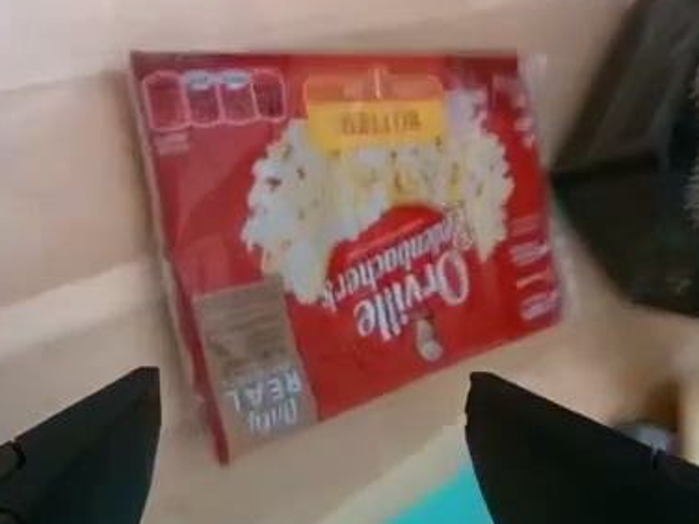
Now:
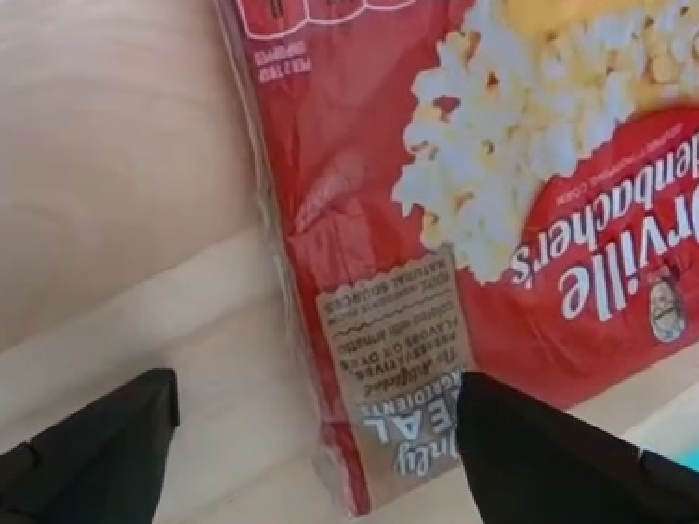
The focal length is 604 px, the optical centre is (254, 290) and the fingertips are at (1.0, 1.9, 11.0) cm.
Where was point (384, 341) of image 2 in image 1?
[237, 332]
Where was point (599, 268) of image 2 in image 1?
[380, 304]
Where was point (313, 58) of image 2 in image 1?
[191, 145]
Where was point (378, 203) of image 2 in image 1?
[231, 240]
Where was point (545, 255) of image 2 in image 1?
[344, 290]
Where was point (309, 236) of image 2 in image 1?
[186, 257]
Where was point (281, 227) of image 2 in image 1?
[168, 249]
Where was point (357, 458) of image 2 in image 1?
[219, 419]
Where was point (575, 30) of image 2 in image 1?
[350, 152]
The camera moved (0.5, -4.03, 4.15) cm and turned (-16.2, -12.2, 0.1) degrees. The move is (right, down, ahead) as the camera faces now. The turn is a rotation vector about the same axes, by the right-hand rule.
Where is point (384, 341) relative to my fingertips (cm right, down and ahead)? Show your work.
Match in image 1: (237, 332)
Lens distortion: small
Without the rotation = (237, 332) rotated by (16.2, 12.2, -0.1) degrees = (369, 158)
Parallax in y = 158 - 341 = -183 px
Pixels from centre = 158 - 290 = -132 px
Depth = (focal length · move down - pixels from centre · move ahead) / parallax = (604 · (-4.03) - (-132) · 4.15) / (-183) = (-2434.12 - (-547.8)) / (-183) = -1886.32 / (-183) = 10.3 cm
Right of the camera = (x - centre x) · depth / focal length = (384 - 254) · 10.3 / 604 = 2.2 cm
Down from the camera = (y - centre y) · depth / focal length = (341 - 290) · 10.3 / 604 = 0.9 cm
Offset = (right, down, depth) - fingertips = (2.2, 0.9, 10.3) - (1.0, 1.9, 11.0) = (1.2, -1.0, -0.7) cm
If I closed now, would that point be between the fingertips? maybe
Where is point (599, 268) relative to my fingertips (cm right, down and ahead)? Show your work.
Match in image 1: (380, 304)
Lens distortion: small
Without the rotation = (380, 304) rotated by (16.2, 12.2, -0.1) degrees = (531, 123)
Parallax in y = 123 - 268 = -145 px
Pixels from centre = 123 - 290 = -167 px
Depth = (focal length · move down - pixels from centre · move ahead) / parallax = (604 · (-4.03) - (-167) · 4.15) / (-145) = (-2434.12 - (-693.05)) / (-145) = -1741.07 / (-145) = 12.0 cm
Right of the camera = (x - centre x) · depth / focal length = (599 - 254) · 12.0 / 604 = 6.9 cm
Down from the camera = (y - centre y) · depth / focal length = (268 - 290) · 12.0 / 604 = -0.4 cm
Offset = (right, down, depth) - fingertips = (6.9, -0.4, 12.0) - (1.0, 1.9, 11.0) = (5.9, -2.3, 1.0) cm
If I closed now, would that point be between the fingertips? no
